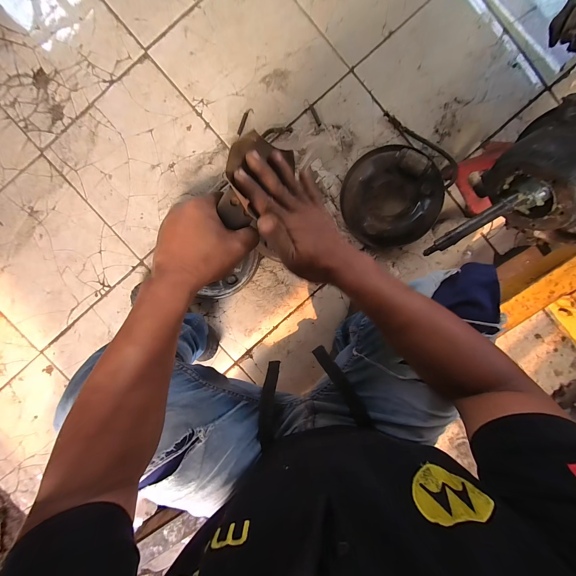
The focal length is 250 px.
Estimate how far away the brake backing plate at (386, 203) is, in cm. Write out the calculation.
Edges: (339, 194), (445, 194)
True size ≈ 29.5 cm
Size in the image = 445 − 339 = 106 px
Distance = focal length × true size / size in the image = 250 × 29.5 / 106 = 69.6 cm
